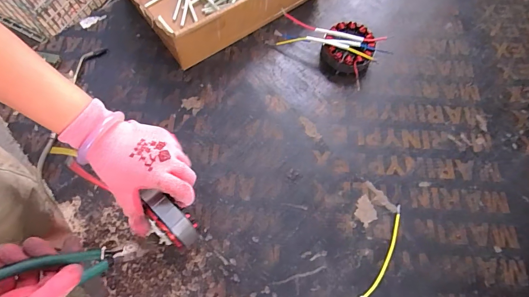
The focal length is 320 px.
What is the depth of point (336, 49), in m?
0.540
